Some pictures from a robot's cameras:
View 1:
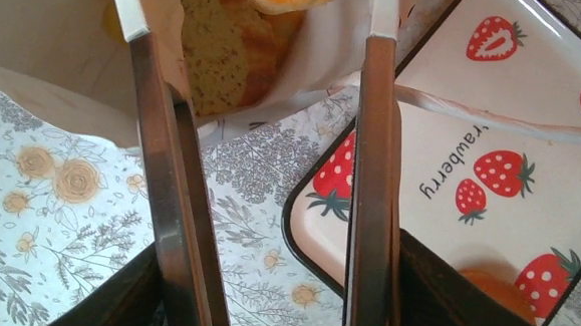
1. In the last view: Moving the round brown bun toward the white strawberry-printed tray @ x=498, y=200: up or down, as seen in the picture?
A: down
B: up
B
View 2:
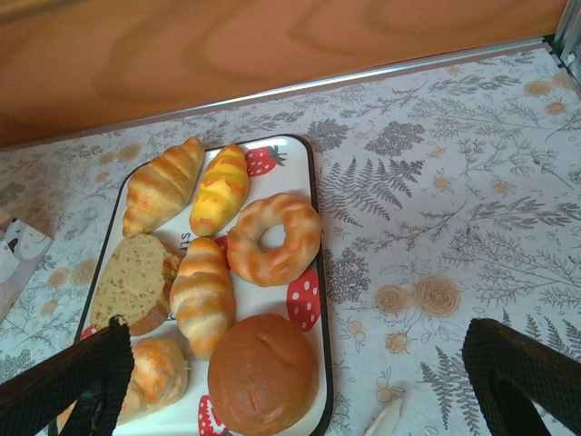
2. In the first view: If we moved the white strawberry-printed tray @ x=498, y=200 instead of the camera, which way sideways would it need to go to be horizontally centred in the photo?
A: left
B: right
A
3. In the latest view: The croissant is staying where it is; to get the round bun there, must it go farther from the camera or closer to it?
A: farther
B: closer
A
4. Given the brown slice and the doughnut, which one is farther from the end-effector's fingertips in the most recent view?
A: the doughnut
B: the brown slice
B
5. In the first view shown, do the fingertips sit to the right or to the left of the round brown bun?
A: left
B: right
A
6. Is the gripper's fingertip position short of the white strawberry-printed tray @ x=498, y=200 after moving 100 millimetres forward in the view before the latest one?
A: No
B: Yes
B
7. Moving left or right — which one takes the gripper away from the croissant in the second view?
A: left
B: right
B
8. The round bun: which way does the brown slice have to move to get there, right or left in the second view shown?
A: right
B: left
A
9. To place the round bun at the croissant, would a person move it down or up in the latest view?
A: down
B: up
B
